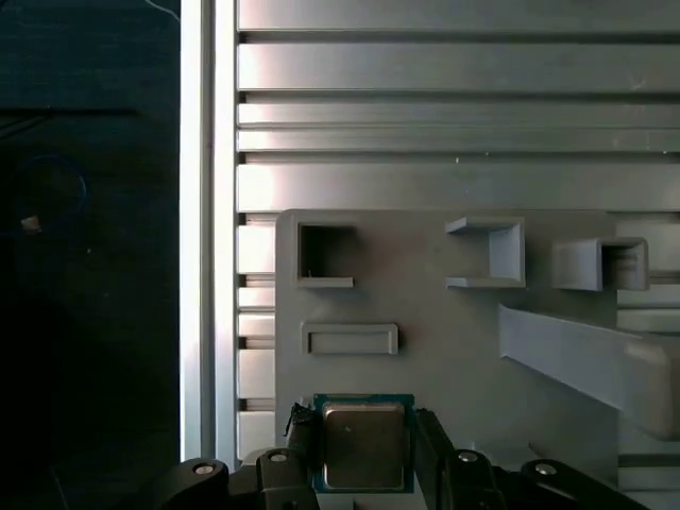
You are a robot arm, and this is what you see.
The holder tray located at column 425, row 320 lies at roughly ten inches from the camera.
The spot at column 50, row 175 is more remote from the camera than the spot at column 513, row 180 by thirty-three inches.
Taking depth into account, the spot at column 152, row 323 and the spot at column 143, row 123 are twenty-one inches apart.
